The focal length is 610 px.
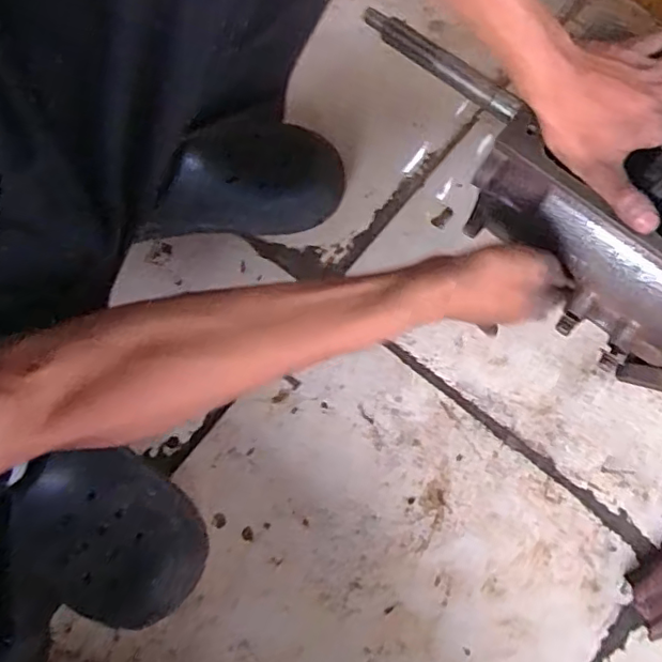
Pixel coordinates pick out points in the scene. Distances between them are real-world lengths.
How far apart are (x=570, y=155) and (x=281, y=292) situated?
0.21 meters

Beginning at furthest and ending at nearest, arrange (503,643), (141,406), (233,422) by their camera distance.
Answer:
(233,422) → (503,643) → (141,406)

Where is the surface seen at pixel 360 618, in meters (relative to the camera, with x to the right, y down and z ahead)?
(0.031, 0.253, 0.565)

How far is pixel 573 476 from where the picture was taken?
55.6 cm

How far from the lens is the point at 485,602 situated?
54.6cm

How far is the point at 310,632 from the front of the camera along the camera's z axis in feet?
1.87

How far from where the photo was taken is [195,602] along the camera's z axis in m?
0.59

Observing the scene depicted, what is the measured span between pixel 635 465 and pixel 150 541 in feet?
1.42

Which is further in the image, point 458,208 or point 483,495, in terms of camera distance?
point 458,208

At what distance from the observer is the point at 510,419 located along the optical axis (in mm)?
576

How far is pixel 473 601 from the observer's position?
0.55m

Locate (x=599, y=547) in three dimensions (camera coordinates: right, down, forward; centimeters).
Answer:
(24.4, 19.5, 53.9)

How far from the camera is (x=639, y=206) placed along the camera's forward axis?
1.214 feet

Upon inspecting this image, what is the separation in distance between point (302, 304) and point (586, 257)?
0.21 m

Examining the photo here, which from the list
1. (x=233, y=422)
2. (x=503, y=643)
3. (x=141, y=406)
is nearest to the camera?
(x=141, y=406)

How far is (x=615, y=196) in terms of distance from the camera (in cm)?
37.5

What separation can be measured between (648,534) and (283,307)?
401 mm

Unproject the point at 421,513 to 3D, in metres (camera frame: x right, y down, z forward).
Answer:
(0.087, 0.167, 0.572)

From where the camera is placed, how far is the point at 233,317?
1.287ft

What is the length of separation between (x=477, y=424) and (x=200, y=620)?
30.1 centimetres

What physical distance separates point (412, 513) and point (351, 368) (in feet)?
0.48

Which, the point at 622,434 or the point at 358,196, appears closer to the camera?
the point at 622,434

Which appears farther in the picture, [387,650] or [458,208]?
[458,208]
